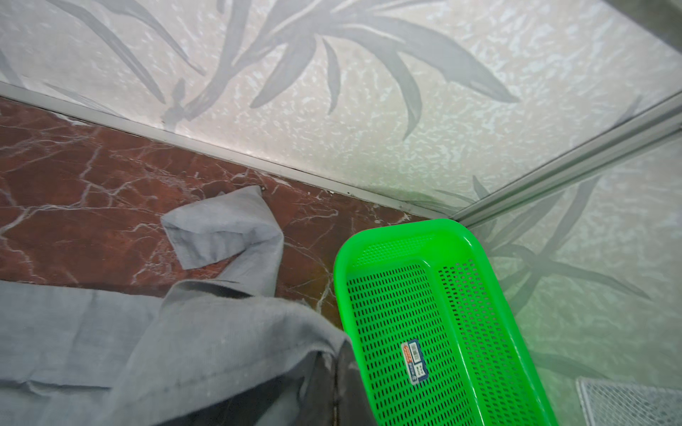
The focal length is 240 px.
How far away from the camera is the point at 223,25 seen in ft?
0.88

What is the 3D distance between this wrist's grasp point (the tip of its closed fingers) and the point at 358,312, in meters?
0.31

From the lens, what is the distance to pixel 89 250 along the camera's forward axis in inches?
11.93

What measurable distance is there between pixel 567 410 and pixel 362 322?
0.965 ft

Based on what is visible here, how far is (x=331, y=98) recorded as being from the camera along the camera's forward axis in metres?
0.33

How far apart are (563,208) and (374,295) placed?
0.33m

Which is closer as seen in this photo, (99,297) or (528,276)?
(99,297)

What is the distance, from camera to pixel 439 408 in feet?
1.21

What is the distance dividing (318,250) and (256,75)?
25.6 cm

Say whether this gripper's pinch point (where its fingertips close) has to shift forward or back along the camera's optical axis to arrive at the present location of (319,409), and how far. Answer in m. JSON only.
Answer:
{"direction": "back", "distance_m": 0.032}

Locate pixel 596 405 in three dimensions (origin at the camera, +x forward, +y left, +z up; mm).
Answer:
(225, -249, -168)

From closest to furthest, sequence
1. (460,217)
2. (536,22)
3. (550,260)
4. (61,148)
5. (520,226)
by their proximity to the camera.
(536,22)
(61,148)
(550,260)
(520,226)
(460,217)

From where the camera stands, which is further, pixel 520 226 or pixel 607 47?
pixel 520 226

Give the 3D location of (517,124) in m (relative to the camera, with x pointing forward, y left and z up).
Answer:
(0.338, -0.261, 0.119)

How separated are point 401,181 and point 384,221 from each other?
0.08 meters

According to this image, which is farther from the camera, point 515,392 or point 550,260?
point 550,260

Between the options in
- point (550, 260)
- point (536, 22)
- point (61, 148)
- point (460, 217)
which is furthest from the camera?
point (460, 217)

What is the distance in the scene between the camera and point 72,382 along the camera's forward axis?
0.26 meters

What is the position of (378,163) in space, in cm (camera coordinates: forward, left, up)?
(44.1, -8.5, 8.7)

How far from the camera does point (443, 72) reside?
28.8 cm

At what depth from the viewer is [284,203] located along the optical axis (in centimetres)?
41.4

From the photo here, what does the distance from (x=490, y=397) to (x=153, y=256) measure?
0.54 metres

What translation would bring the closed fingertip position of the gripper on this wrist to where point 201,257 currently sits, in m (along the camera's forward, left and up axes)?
(0.228, 0.174, -0.003)

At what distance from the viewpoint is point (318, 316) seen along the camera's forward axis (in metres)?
0.10

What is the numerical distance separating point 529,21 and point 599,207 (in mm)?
271

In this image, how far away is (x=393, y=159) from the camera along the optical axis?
0.43 m

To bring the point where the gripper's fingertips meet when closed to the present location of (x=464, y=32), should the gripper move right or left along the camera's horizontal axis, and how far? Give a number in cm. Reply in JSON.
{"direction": "right", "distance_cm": 14.0}
